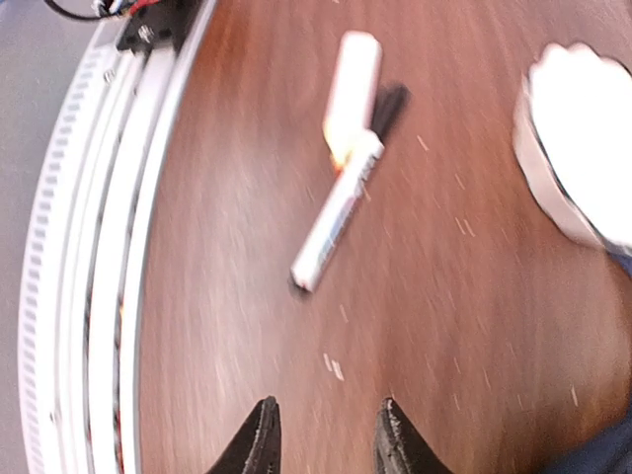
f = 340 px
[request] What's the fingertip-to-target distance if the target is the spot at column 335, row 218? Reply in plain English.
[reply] It's 4.4 inches.
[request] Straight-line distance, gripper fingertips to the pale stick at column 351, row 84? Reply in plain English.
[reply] Looks like 7.2 inches.
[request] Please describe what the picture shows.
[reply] Open dark gripper fingers are seen above a brown wood-grain surface with slender white and black objects on it, a round white object at the right, and a pale metallic rail along the left.
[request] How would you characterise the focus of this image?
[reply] The image is rather blurry, with the objects on the surface lacking sharp detail.
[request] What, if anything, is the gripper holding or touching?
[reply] The gripper is not holding or touching anything.
